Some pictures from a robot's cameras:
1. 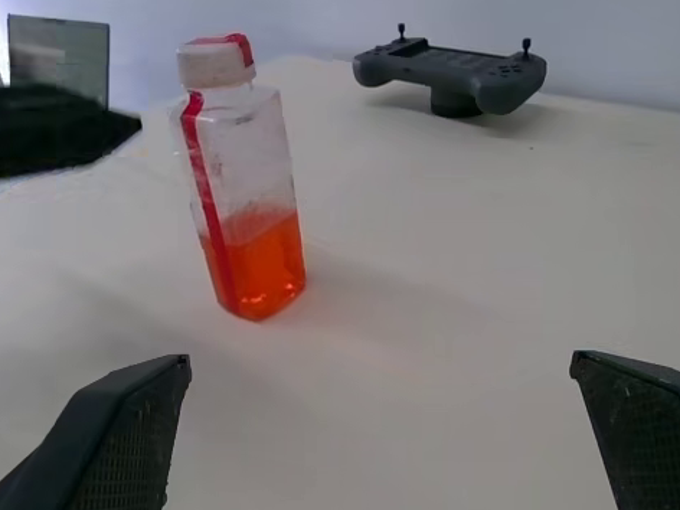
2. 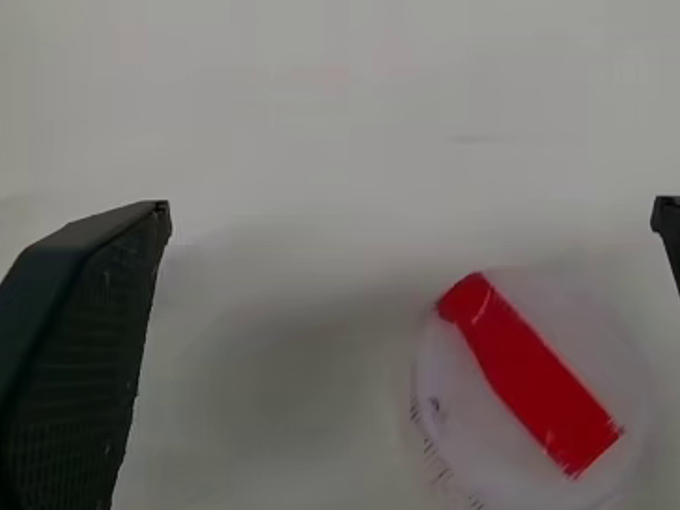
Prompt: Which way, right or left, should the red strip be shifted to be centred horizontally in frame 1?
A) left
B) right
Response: B

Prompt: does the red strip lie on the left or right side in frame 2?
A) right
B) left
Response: A

